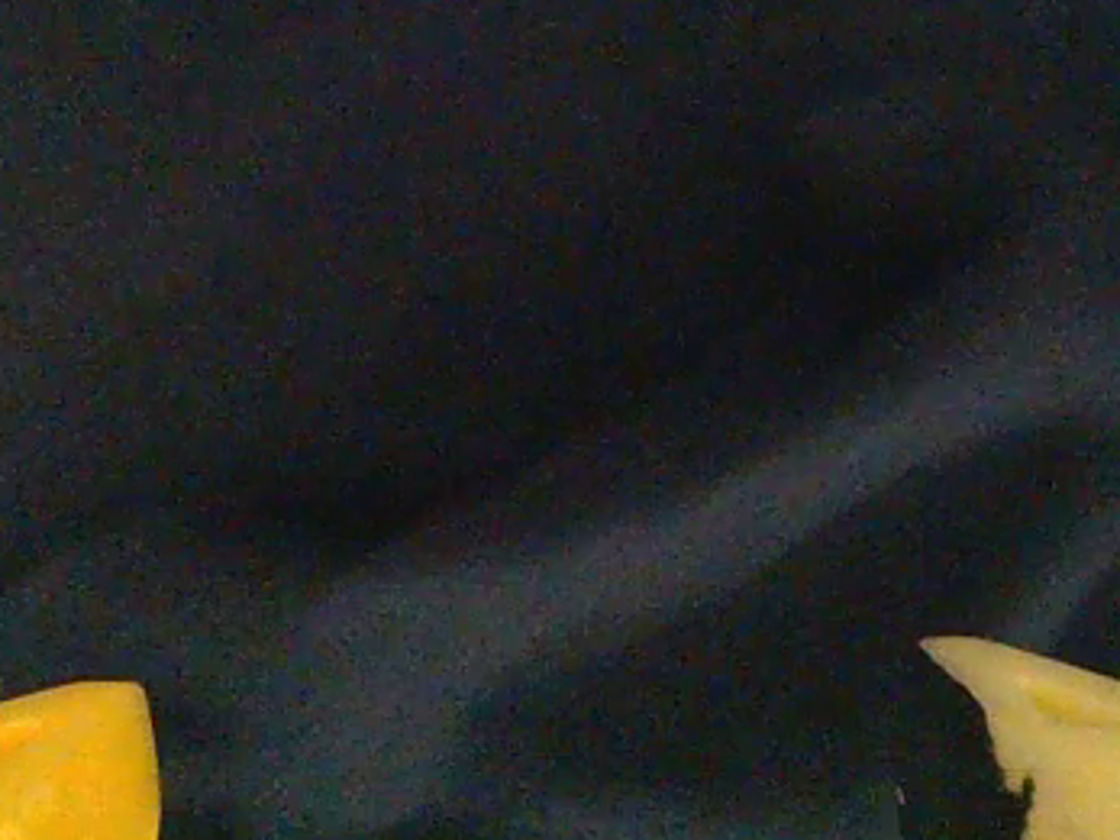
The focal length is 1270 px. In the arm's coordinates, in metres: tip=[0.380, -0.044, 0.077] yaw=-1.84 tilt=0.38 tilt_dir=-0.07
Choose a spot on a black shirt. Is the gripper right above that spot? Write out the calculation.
Black shirt: pixel (456, 11)
Where the gripper would land: (565, 475)
Gap right in the image ≈ -0.012 m
Gap up in the image ≈ 0.057 m
Image right, in the arm's axes = (cos(yaw), sin(yaw)) = (cos(-1.84), sin(-1.84)) = (-0.266, -0.964)
Image up, in the arm's axes = (-sin(yaw), cos(yaw)) = (0.964, -0.266)
Move = gap right · image right + gap up · image up = -0.012 · (-0.266, -0.964) + 0.057 · (0.964, -0.266) = (0.058, -0.004) m
Goal = tip + move = (0.380, -0.044) + (0.058, -0.004) = (0.438, -0.048) m
Length of the move = √(0.058² + (-0.004)²) = 0.058 m
Lined up (within 0.02 m)? 0.058 ≥ 0.02, so no
